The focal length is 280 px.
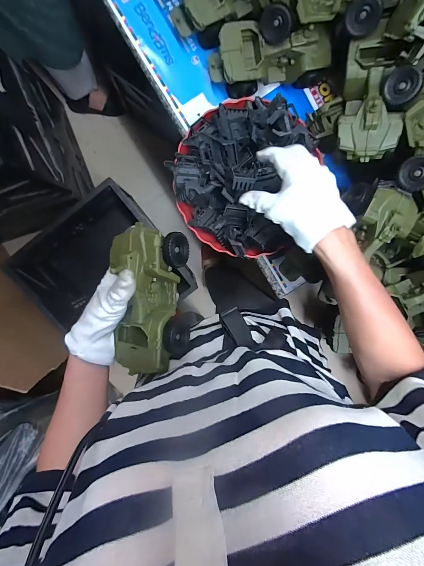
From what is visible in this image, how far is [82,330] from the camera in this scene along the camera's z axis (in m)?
0.35

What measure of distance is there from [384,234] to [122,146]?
112.2cm

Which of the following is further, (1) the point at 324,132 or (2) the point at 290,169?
(1) the point at 324,132

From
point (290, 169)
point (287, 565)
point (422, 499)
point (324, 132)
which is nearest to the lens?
point (287, 565)

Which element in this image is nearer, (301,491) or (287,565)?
(287,565)

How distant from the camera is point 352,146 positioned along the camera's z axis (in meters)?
0.40

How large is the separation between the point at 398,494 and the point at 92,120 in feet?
4.33

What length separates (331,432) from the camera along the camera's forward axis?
0.19 m

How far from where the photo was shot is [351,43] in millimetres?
393

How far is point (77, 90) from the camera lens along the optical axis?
0.96m

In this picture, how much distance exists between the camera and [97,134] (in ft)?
3.69

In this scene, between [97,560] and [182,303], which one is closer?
[97,560]

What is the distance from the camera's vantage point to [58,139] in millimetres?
908

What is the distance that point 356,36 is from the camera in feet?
1.27

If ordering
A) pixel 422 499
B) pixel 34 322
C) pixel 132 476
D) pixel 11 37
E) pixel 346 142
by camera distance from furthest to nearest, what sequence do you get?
pixel 34 322, pixel 11 37, pixel 346 142, pixel 132 476, pixel 422 499

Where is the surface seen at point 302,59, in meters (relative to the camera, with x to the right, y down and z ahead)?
(0.139, -0.344, 0.438)

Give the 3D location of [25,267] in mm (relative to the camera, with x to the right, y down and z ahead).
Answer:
(-619, -52, 944)

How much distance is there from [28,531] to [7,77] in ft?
2.95

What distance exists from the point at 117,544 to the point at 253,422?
0.11 m

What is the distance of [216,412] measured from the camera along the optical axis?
235 millimetres

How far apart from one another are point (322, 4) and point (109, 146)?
984 mm

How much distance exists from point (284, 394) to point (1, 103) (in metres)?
0.79

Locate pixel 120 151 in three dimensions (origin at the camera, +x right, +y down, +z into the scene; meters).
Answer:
(-0.386, -0.554, 1.199)
